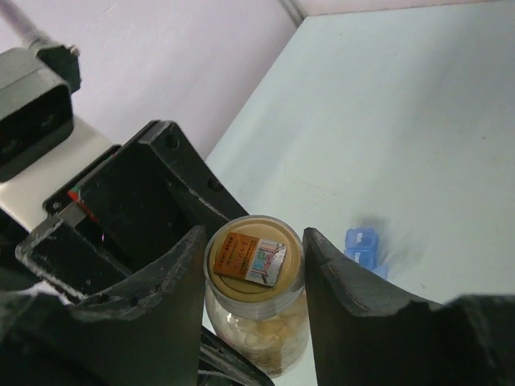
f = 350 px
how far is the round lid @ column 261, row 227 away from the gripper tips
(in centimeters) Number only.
2.1
